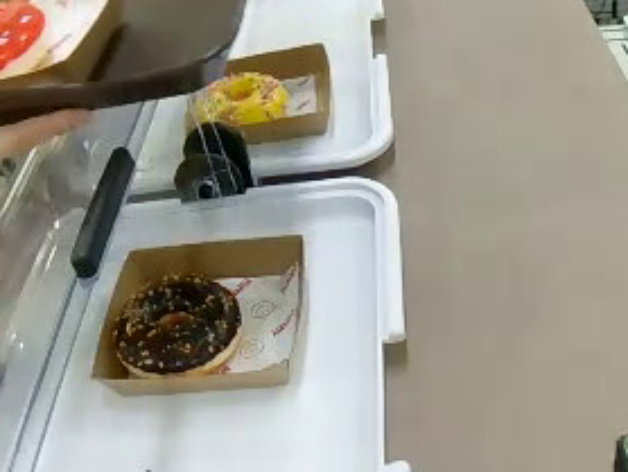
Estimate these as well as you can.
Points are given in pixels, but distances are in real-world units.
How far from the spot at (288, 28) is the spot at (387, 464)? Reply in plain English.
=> ~59.5 centimeters
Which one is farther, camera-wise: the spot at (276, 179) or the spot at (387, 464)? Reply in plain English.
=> The spot at (276, 179) is farther.
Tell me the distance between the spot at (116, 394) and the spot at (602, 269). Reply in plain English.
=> I get 36.7 centimeters.
